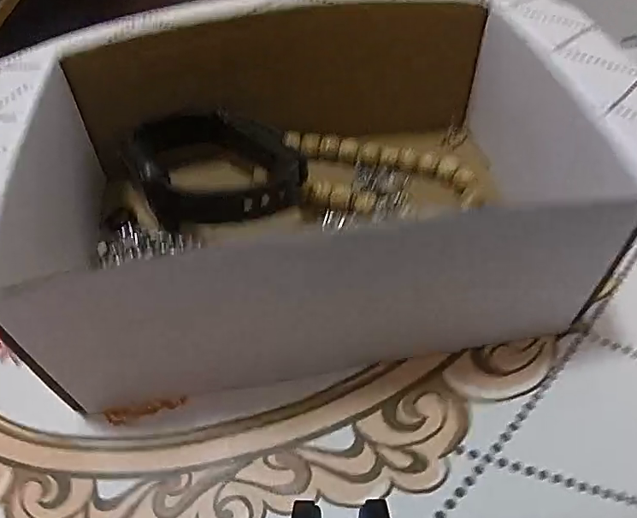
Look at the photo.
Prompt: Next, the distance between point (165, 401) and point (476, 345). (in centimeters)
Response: About 10cm.

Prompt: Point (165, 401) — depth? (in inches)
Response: About 6in.

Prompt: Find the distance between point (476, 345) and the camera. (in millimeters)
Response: About 168mm.

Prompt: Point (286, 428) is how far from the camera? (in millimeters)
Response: About 153mm.

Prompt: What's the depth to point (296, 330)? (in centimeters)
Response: About 14cm.

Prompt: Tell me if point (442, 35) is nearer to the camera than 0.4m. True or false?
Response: True.

